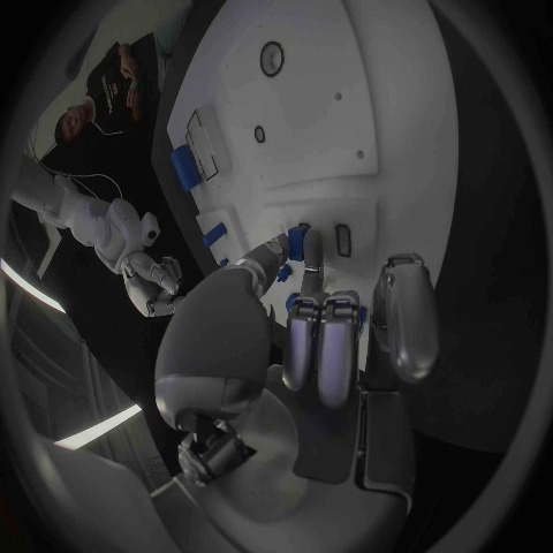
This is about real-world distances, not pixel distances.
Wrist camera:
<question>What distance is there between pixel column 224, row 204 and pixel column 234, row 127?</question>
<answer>10.9 cm</answer>
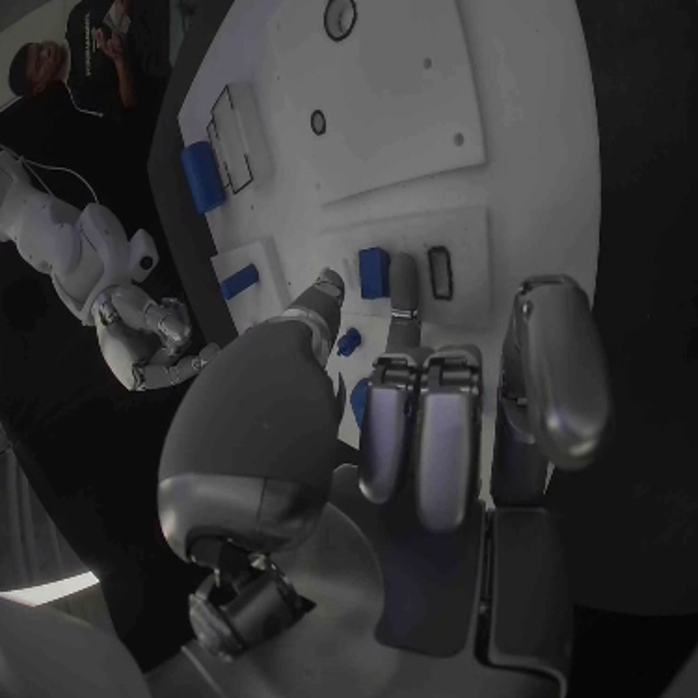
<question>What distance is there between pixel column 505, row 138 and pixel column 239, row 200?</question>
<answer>23.9 cm</answer>
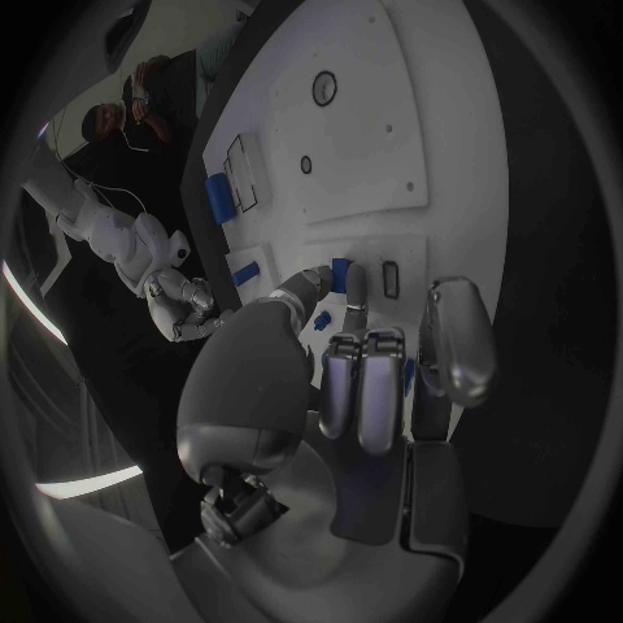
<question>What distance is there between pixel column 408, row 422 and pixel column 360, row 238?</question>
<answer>17.5 cm</answer>
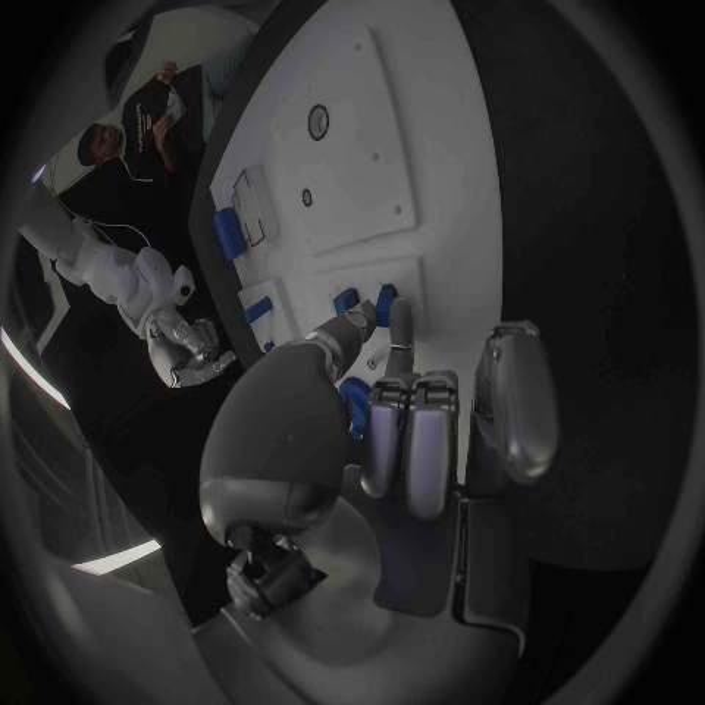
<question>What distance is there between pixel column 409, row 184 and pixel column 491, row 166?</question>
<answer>4.8 cm</answer>
